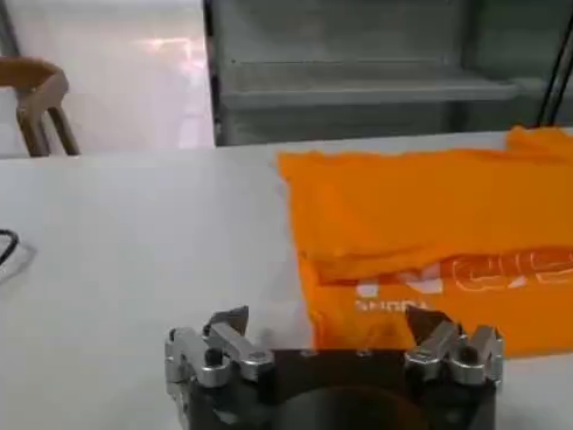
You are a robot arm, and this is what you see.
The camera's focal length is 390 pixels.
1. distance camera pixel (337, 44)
That's 134.8 cm.
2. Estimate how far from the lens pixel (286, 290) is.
Depth: 26.8 cm.
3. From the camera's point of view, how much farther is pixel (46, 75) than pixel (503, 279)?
The gap is 96.2 cm.
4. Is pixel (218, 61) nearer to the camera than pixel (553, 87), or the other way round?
Pixel (553, 87) is the nearer one.
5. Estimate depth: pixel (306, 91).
Its depth is about 104.5 cm.
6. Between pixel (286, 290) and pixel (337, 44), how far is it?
It's about 127.2 cm.
